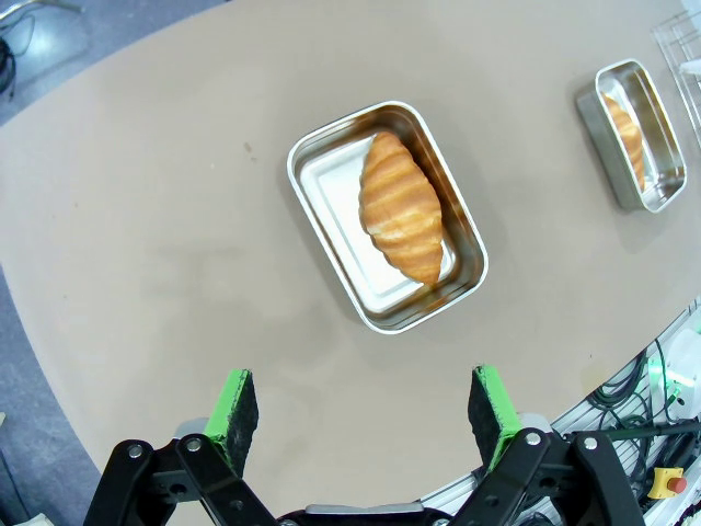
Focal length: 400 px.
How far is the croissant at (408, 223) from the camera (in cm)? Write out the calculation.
Real size ≈ 12.4 cm
Edges: (366, 158), (440, 271)
Size in pixels = √((440 - 366)² + (271 - 158)²) = 135 px
Distance from the camera = focal length · real size / size in pixels = 400 · 12.4 / 135 = 36.7 cm
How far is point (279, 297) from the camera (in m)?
0.371
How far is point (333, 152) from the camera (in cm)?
36.5
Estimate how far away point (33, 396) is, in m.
1.075
